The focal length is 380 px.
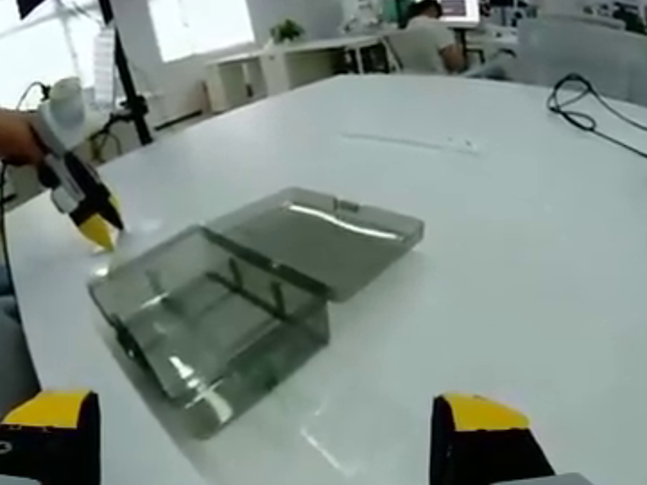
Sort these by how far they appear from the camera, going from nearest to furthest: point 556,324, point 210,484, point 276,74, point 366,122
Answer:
point 210,484 → point 556,324 → point 366,122 → point 276,74

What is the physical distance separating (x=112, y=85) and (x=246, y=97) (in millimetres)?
4296

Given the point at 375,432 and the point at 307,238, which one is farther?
the point at 307,238

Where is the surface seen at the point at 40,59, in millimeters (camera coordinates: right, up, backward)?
(-3431, 2298, -3323)

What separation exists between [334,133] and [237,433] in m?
0.571

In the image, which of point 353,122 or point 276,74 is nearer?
point 353,122

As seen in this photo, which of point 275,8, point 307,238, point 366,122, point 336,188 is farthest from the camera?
point 275,8

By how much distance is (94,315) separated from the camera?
0.303 metres

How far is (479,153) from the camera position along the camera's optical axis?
50.3cm

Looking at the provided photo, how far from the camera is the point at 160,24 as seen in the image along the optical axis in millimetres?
4265

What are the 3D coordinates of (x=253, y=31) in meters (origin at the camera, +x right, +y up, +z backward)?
(-1.006, 3.335, -5.240)

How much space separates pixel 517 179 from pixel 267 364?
14.71 inches

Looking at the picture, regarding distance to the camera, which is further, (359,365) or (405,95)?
(405,95)

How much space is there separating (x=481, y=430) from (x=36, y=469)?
11.9 cm

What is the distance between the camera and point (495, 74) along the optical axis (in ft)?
6.855

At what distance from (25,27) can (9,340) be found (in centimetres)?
515.1

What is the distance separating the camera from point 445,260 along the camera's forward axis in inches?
12.34

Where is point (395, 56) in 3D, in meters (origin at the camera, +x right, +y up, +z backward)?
(0.495, 1.184, -2.208)

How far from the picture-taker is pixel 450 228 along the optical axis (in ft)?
1.162

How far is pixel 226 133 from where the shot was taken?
2.618 ft

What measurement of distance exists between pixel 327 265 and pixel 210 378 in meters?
0.132

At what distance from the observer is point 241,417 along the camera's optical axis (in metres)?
0.208

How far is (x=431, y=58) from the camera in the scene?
6.646ft
